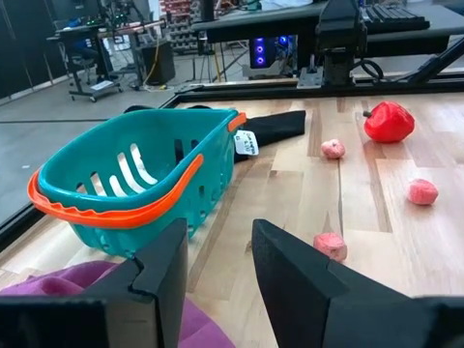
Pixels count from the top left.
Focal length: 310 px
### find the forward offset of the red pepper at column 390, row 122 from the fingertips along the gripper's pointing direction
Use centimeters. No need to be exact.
Looks like 34 cm.

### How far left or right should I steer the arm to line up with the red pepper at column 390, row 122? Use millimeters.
Approximately 266 mm right.

